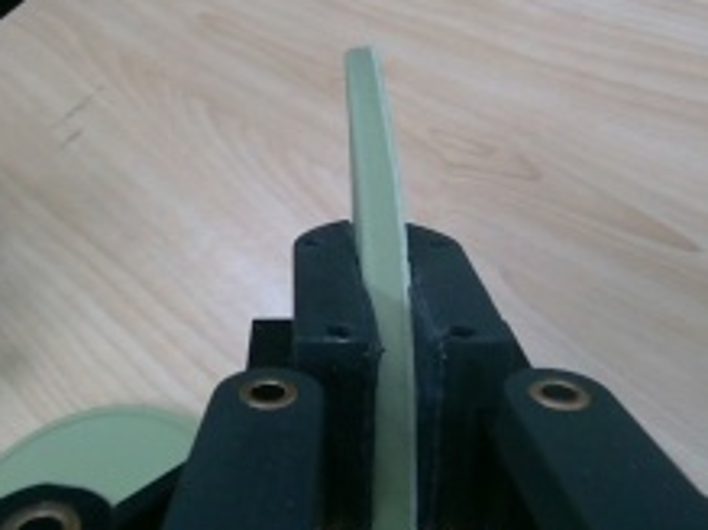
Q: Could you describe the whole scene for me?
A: Two dark gripper jaws pinch a thin, pale green piece seen edge-on. Behind them is a light wood-grain surface, and part of a rounded, flat green object shows at the lower left.
Q: From where the camera stands, is the flat plate at <95, 450> or the spot at pixel <234, 421> closer?
A: spot at pixel <234, 421>
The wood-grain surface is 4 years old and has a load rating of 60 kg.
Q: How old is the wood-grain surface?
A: The wood-grain surface is 4 years old.
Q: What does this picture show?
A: A dark gripper is holding a thin, pale green object upright between its jaws above a light wood-grain surface.
Q: Camera distance of the spot at pixel <525, 169> in cm? Just the number.
A: 32.4
Q: Of the spot at pixel <315, 298> and the spot at pixel <434, 114>, is the latter farther from the camera? Answer yes or no.
A: yes
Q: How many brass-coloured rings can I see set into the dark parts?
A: Three rings
